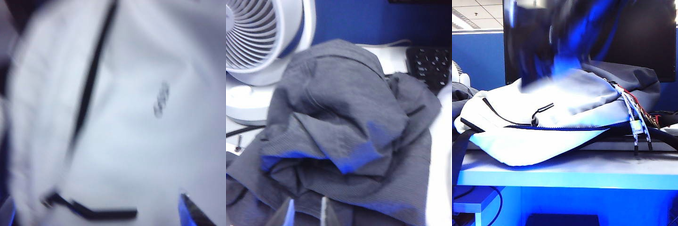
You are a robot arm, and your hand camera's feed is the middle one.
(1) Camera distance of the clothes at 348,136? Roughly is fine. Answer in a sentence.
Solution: The distance between the lens and the clothes at 348,136 is 20 centimeters.
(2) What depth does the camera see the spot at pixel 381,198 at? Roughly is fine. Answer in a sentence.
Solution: In this image, the depth of the spot at pixel 381,198 is roughly 20 centimeters.
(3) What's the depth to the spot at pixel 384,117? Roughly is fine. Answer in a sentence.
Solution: The spot at pixel 384,117 has a depth from the camera of 21 centimeters.
